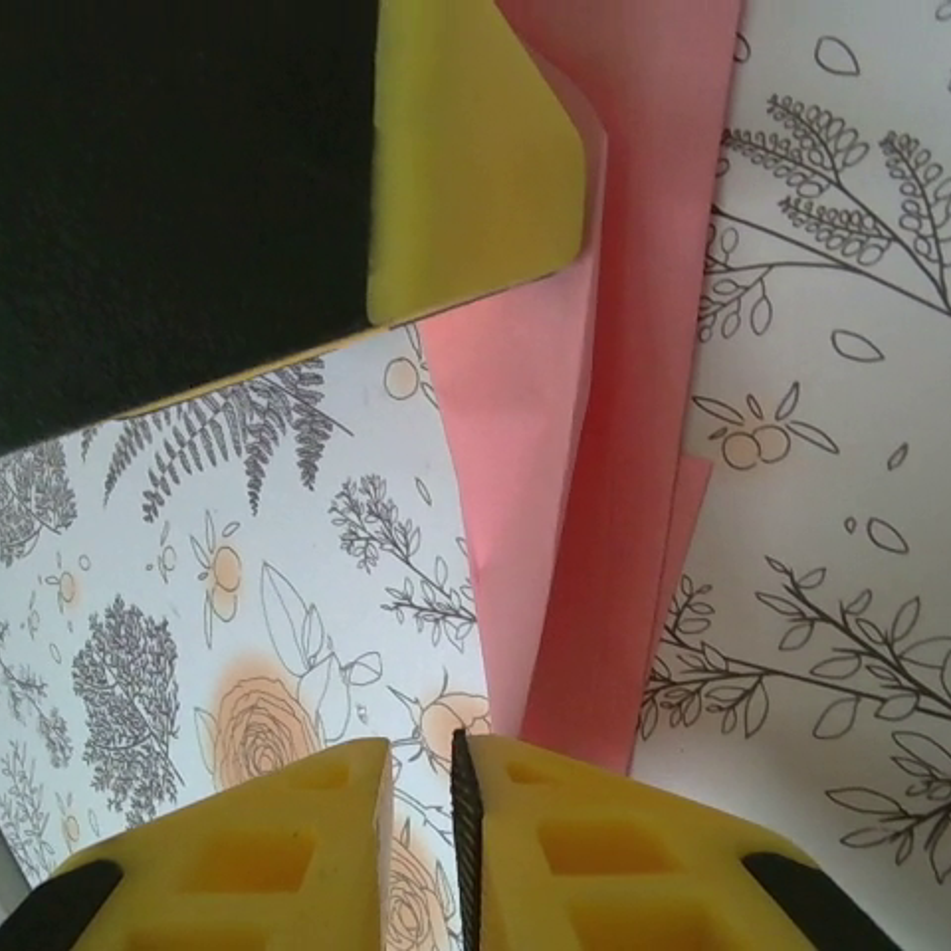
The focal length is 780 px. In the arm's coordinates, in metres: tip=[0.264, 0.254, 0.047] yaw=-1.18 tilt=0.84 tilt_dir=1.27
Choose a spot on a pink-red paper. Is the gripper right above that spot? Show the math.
Pink-red paper: pixel (516, 371)
Where the gripper would land: (571, 712)
Gap right in the picture: about -0.006 m
Gap up in the picture: about 0.053 m
Picture right, in the arm's axes = (cos(yaw), sin(yaw)) = (cos(-1.18), sin(-1.18)) = (0.381, -0.925)
Picture up, in the arm's axes = (-sin(yaw), cos(yaw)) = (0.925, 0.381)
Move = gap right * picture right + gap up * picture up = -0.006 * (0.381, -0.925) + 0.053 * (0.925, 0.381) = (0.047, 0.026) m
Goal = tip + move = (0.264, 0.254) + (0.047, 0.026) = (0.311, 0.280) m
Distance to move = sqrt(0.047^2 + 0.026^2) = 0.054 m
Lined up (within 0.02 m)? 0.054 >= 0.02, so no
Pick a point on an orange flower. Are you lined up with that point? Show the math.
Orange flower: pixel (264, 732)
Where the gripper would land: (571, 712)
Gap right in the picture: about -0.079 m
Gap up in the picture: about -0.016 m
Picture right, in the arm's axes = (cos(yaw), sin(yaw)) = (cos(-1.18), sin(-1.18)) = (0.381, -0.925)
Picture up, in the arm's axes = (-sin(yaw), cos(yaw)) = (0.925, 0.381)
Move = gap right * picture right + gap up * picture up = -0.079 * (0.381, -0.925) + (-0.016) * (0.925, 0.381) = (-0.045, 0.067) m
Goal = tip + move = (0.264, 0.254) + (-0.045, 0.067) = (0.219, 0.321) m
Distance to move = sqrt((-0.045)^2 + 0.067^2) = 0.081 m
Lined up (within 0.02 m)? 0.081 >= 0.02, so no
